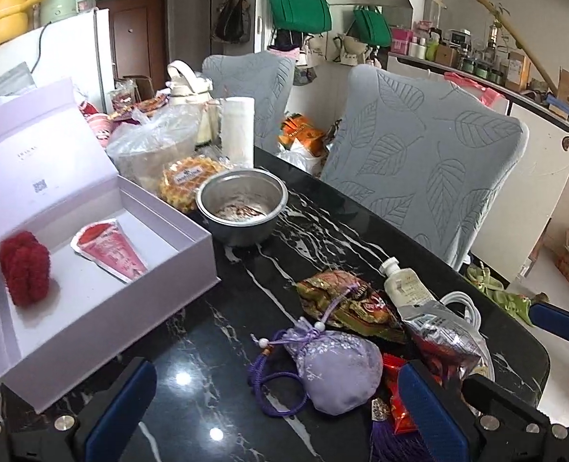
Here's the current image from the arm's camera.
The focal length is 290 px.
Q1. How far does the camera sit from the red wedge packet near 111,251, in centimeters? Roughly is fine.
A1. About 29cm from the camera.

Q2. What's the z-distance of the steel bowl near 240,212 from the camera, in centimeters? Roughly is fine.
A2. Somewhere near 37cm.

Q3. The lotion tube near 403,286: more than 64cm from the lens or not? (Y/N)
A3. N

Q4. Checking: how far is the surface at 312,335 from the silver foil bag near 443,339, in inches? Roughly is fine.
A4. I'd say 4in.

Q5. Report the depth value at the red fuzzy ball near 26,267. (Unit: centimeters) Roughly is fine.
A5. 21cm or so.

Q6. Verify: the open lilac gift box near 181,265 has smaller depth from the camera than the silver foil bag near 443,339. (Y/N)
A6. N

